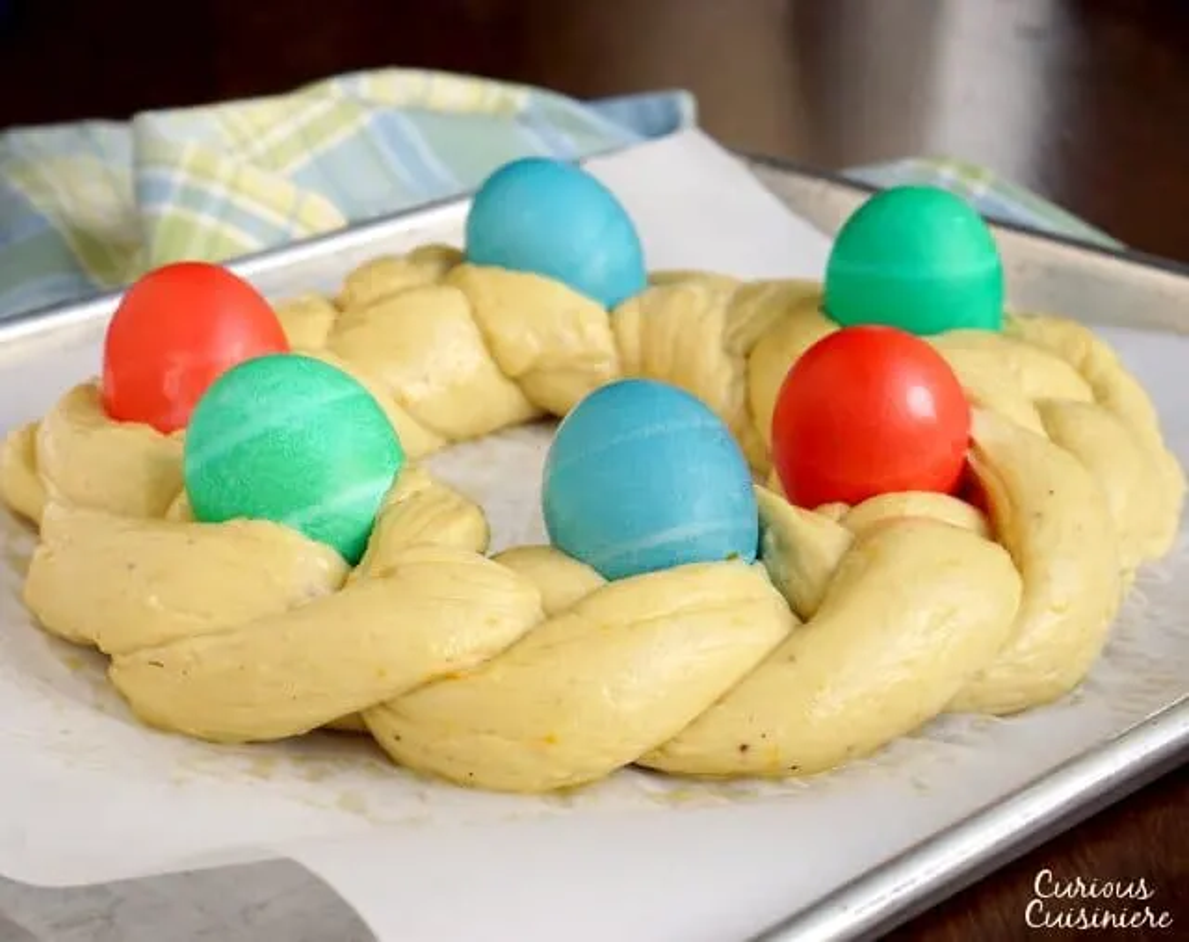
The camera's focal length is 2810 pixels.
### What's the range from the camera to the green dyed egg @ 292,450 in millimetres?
601 millimeters

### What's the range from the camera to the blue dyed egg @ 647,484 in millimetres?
582 millimeters

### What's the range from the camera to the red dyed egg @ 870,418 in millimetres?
605 millimeters

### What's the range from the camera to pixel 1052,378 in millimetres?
668 millimeters

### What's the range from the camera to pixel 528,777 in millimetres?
555 millimeters

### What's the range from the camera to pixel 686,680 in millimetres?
557 millimeters

